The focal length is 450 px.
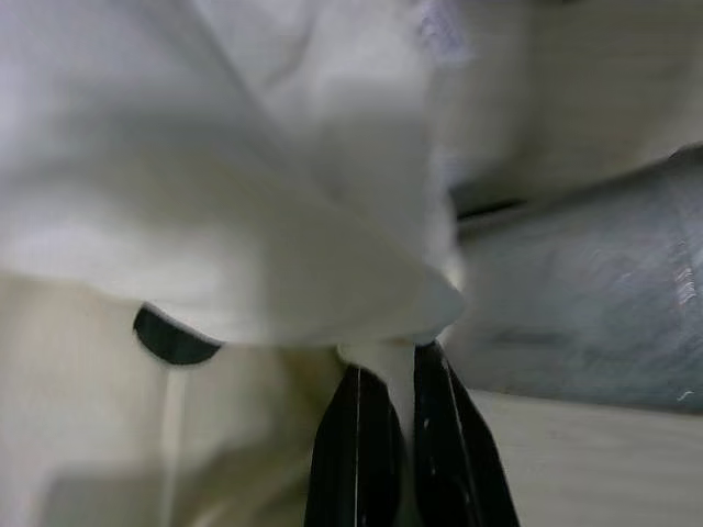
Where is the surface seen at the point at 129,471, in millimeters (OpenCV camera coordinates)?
(-46, 43, 92)

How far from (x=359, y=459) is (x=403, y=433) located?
0.01 m

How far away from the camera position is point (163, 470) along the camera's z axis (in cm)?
9.3

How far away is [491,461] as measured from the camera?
7.6 centimetres

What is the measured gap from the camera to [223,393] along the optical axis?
0.309 feet

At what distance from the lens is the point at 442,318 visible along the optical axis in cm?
8.4

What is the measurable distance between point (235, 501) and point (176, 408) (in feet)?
0.07

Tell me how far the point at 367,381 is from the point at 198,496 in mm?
43

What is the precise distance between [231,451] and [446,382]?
48 mm

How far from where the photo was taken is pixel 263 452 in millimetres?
94

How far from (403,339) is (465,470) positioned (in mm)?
24

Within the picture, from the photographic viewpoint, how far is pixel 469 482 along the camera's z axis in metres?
0.07

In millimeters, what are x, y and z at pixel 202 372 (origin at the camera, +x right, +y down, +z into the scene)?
(-32, 23, 94)

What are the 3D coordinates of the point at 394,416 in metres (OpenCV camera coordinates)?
(0.008, 0.028, 0.083)

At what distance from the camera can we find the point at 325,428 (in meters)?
0.08

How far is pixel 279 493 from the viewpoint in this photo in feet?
0.29

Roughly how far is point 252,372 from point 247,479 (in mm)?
21

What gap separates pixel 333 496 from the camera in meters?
0.07
